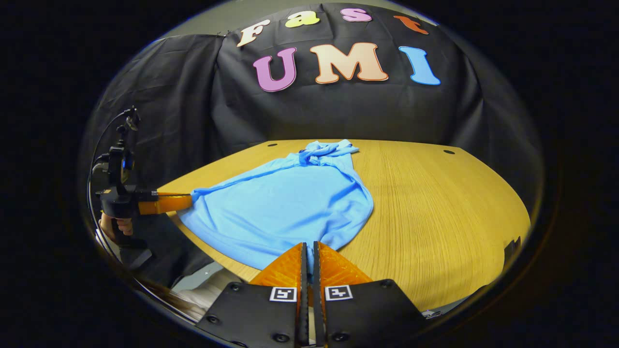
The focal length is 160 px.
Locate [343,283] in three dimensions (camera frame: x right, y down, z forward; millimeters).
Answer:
(20, 72, 72)

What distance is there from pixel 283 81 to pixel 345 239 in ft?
2.896

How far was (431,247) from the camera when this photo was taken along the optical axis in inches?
4.87

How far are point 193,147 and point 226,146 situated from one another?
0.262 meters

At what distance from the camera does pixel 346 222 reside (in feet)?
0.641

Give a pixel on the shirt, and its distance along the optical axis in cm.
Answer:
[290, 202], 25.6 cm

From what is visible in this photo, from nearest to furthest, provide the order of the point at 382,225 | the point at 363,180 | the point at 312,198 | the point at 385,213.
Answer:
the point at 382,225 < the point at 385,213 < the point at 312,198 < the point at 363,180

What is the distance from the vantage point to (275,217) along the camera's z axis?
0.220 meters

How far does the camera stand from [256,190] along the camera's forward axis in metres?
0.312

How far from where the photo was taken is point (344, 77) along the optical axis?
593 mm

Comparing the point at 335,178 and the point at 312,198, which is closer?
the point at 312,198

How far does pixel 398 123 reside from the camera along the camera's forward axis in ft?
2.032

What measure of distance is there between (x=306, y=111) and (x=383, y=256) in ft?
2.641

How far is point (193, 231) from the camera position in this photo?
184 millimetres

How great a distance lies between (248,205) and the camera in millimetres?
256

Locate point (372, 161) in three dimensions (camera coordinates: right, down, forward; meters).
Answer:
(0.177, -0.054, 0.412)

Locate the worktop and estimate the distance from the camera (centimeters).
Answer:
(435,202), 19.7 centimeters

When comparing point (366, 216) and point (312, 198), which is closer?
point (366, 216)

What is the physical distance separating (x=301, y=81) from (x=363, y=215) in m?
0.800
